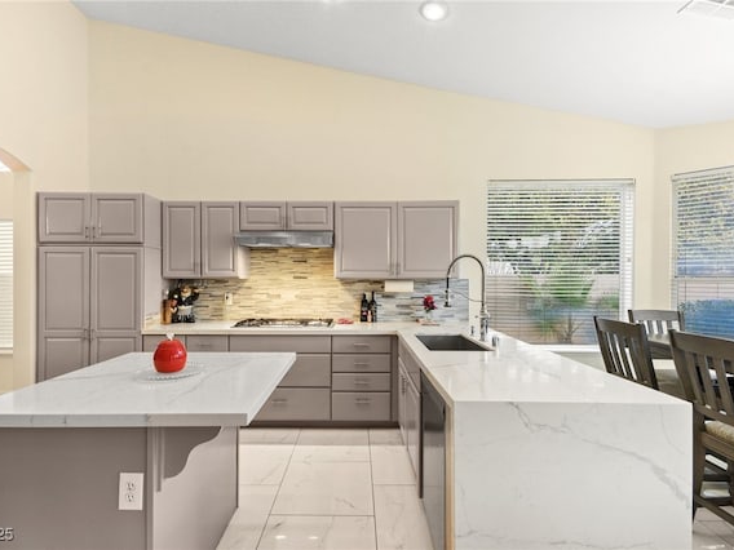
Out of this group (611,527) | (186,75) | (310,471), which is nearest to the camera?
(611,527)

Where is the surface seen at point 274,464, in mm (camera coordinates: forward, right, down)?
(2912, -678, 1381)

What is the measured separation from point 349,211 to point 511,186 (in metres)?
1.70

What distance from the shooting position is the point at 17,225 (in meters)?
3.39

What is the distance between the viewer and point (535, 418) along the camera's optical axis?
1407mm

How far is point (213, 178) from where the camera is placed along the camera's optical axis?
406cm

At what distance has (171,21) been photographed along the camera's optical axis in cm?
372

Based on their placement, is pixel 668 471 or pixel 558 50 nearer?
pixel 668 471

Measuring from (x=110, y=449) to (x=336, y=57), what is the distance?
3.66 metres

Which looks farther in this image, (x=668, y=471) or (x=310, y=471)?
(x=310, y=471)

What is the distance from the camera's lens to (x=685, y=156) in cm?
395

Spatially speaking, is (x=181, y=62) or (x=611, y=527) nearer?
(x=611, y=527)

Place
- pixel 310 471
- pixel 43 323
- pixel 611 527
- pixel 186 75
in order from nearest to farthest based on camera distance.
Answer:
pixel 611 527
pixel 310 471
pixel 43 323
pixel 186 75

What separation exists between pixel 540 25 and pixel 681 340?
2309 mm

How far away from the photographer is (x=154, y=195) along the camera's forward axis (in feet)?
13.2

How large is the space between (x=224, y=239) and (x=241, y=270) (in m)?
0.33

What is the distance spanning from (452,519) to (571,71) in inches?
139

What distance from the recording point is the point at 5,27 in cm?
309

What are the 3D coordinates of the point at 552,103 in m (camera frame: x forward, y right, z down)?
(3.97, 1.79, -1.66)

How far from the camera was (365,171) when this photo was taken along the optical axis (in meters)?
4.10

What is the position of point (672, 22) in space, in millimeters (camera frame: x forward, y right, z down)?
(2732, 2018, -1672)

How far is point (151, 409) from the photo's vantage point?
1277 millimetres

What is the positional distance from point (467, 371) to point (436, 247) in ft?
6.93
